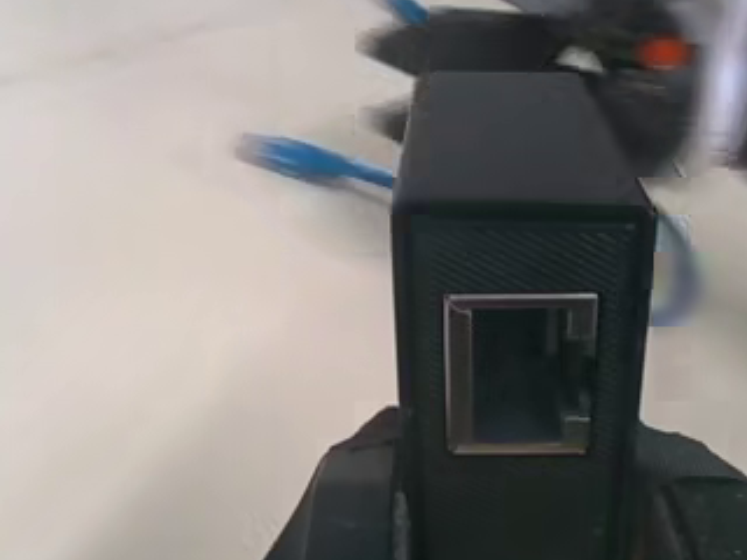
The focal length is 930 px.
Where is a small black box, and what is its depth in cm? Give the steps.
Position in the image: (526, 218)
Endpoints: (402, 408), (638, 408)
Size in the image = 638 - 402 = 236 px
Actual size ~ 2.0 cm
Depth = focal length * actual size / size in the image = 930 * 2.0 / 236 = 7.9 cm
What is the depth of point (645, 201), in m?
0.073
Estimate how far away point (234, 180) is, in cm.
34.3
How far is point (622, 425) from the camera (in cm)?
7.7
